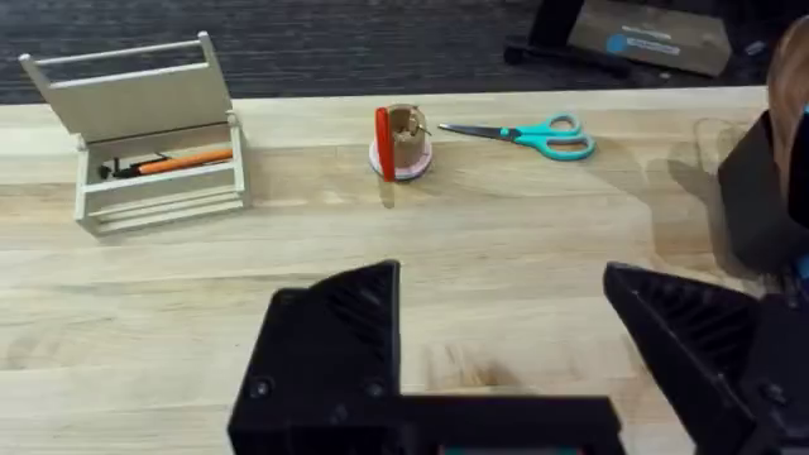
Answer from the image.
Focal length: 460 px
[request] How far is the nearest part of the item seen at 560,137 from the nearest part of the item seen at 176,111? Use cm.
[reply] 25 cm
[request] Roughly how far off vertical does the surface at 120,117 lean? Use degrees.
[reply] 9 degrees
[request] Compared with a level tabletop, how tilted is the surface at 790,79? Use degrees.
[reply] 46 degrees
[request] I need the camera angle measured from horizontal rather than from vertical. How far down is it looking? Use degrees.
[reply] 62 degrees
